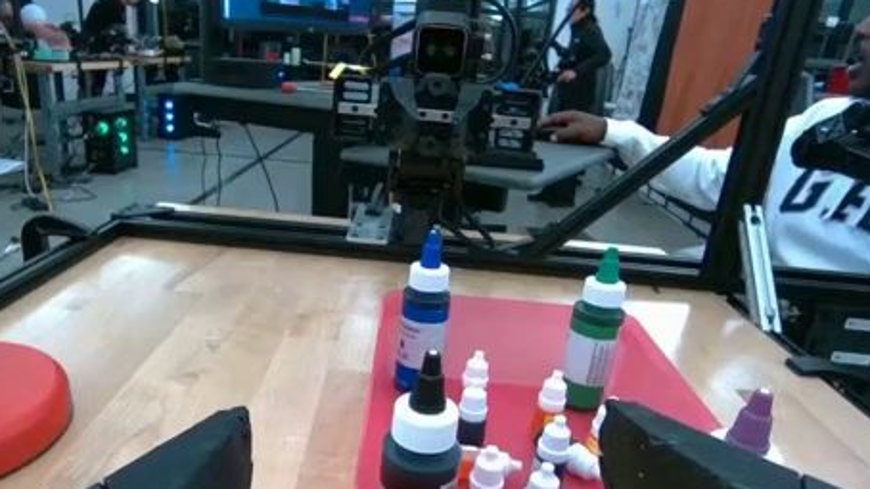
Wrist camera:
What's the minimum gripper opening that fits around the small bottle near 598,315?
Looks like 32 mm.
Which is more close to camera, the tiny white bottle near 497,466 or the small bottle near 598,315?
The tiny white bottle is closer.
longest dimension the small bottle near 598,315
It comes to about 117 mm.
